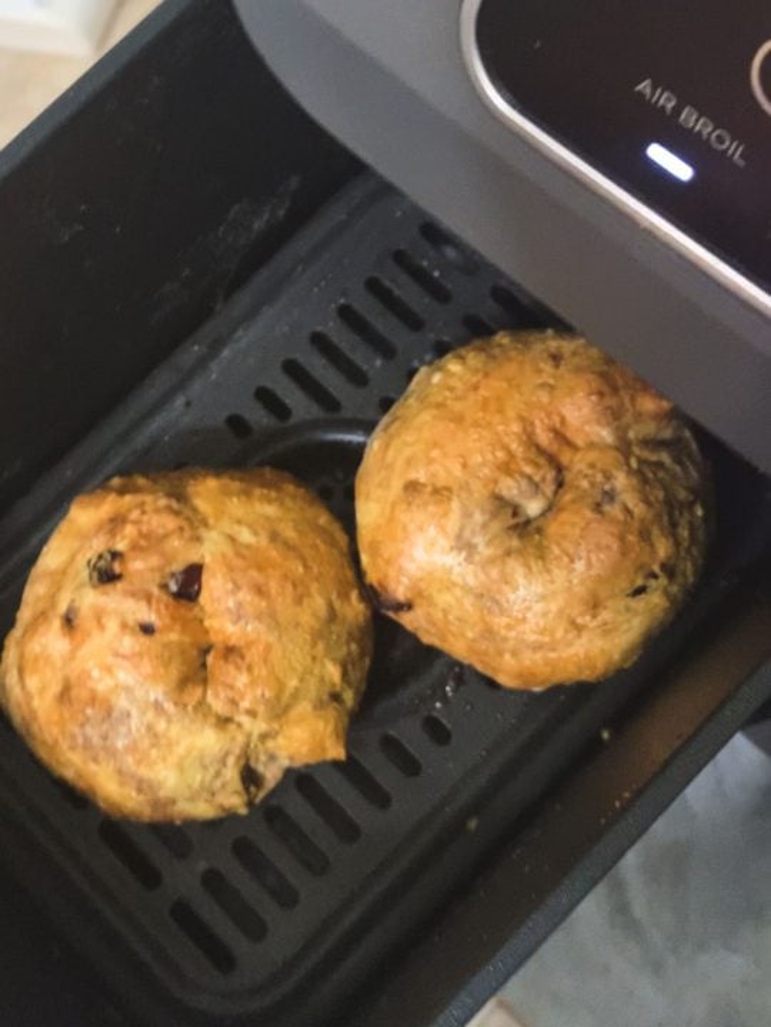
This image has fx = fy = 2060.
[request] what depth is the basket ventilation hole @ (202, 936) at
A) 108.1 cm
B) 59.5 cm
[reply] B)
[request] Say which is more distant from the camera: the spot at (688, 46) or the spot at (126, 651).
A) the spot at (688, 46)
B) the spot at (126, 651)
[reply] B)
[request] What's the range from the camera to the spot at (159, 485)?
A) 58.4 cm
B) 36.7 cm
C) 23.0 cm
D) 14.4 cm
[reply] A)
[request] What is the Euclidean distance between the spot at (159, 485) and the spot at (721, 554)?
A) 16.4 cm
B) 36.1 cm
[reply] A)
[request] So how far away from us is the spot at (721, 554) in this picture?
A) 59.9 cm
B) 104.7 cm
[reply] A)
